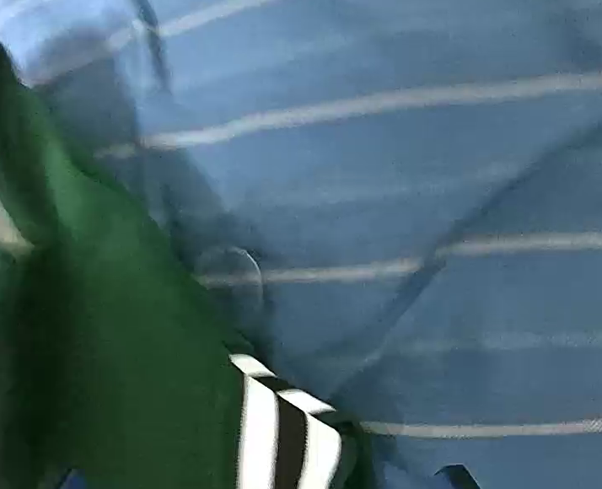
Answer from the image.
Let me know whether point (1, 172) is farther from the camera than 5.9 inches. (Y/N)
Y
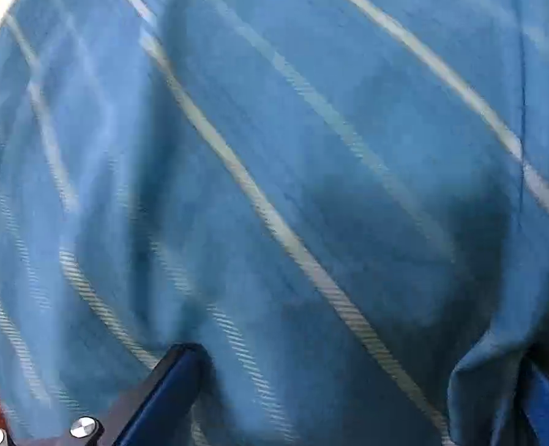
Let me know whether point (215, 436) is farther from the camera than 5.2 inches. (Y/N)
N
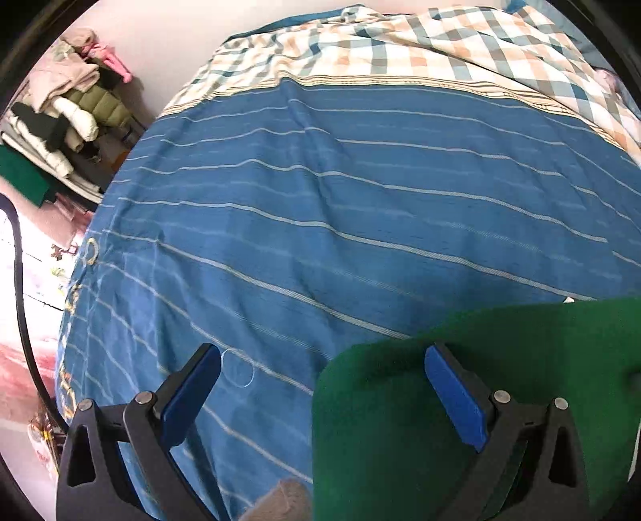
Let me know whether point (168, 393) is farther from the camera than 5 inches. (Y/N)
N
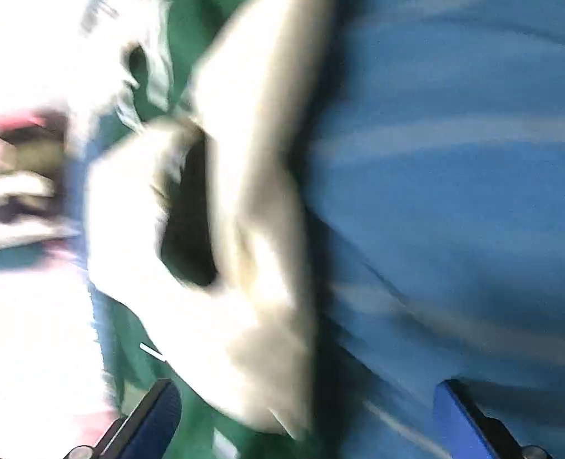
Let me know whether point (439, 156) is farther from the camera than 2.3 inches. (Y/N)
Y
